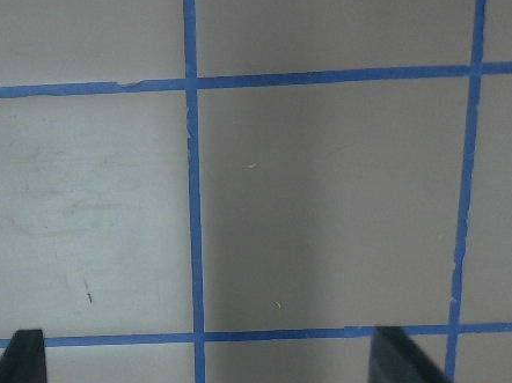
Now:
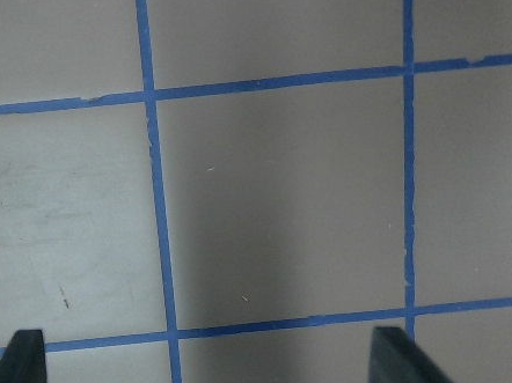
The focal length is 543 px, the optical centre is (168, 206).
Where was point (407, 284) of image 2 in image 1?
[453, 299]
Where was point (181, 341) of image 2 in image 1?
[207, 344]
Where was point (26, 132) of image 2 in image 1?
[56, 116]
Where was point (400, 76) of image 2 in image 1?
[465, 77]
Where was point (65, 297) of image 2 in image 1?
[89, 291]
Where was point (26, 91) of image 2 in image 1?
[59, 72]
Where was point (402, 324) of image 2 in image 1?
[442, 341]
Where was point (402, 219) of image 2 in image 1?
[454, 230]
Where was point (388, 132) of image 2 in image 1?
[447, 136]
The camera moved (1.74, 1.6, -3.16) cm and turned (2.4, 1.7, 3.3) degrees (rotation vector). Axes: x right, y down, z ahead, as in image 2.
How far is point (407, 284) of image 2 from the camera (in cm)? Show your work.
Match in image 1: (453, 299)
Lens distortion: small
With the camera's turn undone = (453, 299) rotated by (-2.4, -1.7, -3.3) degrees = (440, 305)
Shift in x = 440 - 407 = 33 px
Pixels from centre = 440 - 168 = 272 px
Depth = (focal length * move right - pixels from centre * move ahead) / shift = (543 * 1.74 - 272 * (-3.16)) / 33 = (944.82 - (-859.52)) / 33 = 1804.34 / 33 = 54.7 cm
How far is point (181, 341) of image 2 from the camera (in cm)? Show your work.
Match in image 1: (207, 344)
Lens distortion: small
With the camera's turn undone = (207, 344) rotated by (-2.4, -1.7, -3.3) degrees = (200, 366)
Shift in y = 366 - 341 = 25 px
Pixels from centre = 366 - 206 = 160 px
Depth = (focal length * move down - pixels from centre * move ahead) / shift = (543 * 1.6 - 160 * (-3.16)) / 25 = (868.8 - (-505.6)) / 25 = 1374.4 / 25 = 55.0 cm
